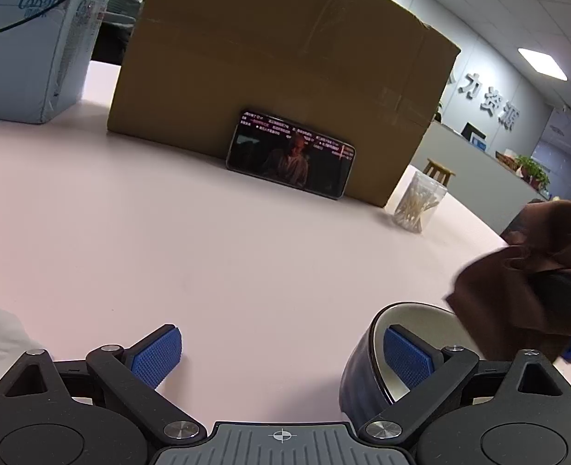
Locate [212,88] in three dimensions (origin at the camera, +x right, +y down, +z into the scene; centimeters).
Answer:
(-8.2, -16.3, 35.8)

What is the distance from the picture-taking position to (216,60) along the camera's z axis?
34.3 cm

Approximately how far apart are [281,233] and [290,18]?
9.58 inches

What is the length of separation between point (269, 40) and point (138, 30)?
0.15 m

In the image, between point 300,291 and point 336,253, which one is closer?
point 300,291

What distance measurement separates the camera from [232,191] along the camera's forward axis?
34.0cm

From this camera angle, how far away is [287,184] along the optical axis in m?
0.41

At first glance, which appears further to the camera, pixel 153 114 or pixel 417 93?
pixel 417 93

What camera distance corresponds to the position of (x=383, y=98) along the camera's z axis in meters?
0.40

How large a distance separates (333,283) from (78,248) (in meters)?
0.19

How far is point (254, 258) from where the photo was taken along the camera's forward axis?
0.25 m

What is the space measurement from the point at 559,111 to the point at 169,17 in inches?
243.44

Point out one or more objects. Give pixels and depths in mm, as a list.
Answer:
- dark bowl (368, 369): 119 mm
- pink table (191, 249): 232 mm

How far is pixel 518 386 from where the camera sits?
66mm

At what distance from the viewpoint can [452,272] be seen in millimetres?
390

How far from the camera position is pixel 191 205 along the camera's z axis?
28.2cm

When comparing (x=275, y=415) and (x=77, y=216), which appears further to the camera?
(x=77, y=216)

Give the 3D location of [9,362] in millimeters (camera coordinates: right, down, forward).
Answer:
(-111, 51, 97)
